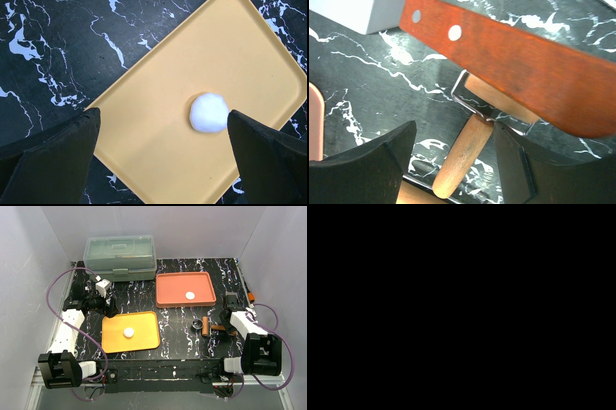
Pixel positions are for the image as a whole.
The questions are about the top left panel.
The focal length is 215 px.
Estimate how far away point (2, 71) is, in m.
0.256
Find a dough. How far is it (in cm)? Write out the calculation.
Position in the image: (209, 113)
Opposite edges: (206, 132), (213, 93)
Size in the image = √((213 − 206)² + (132 − 93)²) = 40 px
Real size ≈ 5.5 cm
Distance = focal length × real size ÷ size in the image = 215 × 5.5 ÷ 40 = 29.6 cm
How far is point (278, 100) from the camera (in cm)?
34.0
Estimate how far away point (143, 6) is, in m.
0.295
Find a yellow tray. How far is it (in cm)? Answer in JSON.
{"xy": [207, 45], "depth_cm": 31.3}
